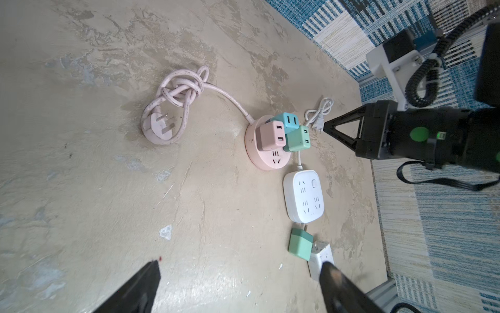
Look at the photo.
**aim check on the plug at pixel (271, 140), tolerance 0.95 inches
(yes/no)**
No.

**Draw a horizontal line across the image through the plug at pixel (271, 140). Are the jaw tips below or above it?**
The jaw tips appear below the plug at pixel (271, 140) in the image.

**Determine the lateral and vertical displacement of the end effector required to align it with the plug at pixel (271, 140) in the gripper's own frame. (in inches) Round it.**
Right: 2 inches / down: 1 inch.

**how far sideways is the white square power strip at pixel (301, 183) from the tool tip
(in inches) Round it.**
Right: 5 inches.

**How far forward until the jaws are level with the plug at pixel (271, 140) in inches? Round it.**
8 inches.

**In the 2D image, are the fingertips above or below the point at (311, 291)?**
In the 2D image, the fingertips are above the point at (311, 291).

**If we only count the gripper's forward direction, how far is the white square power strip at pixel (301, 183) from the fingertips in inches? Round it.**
9 inches.

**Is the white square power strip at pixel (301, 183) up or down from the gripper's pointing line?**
Down.

